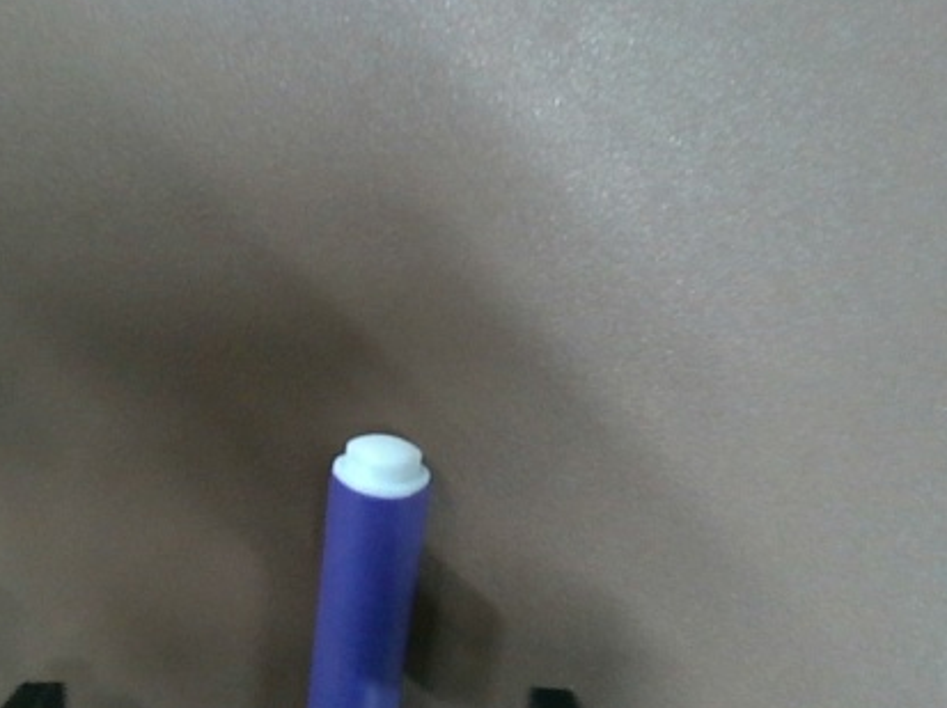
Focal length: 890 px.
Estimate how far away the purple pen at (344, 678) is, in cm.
13.8
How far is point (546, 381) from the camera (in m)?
0.137
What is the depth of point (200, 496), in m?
0.144
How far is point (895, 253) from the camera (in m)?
0.131
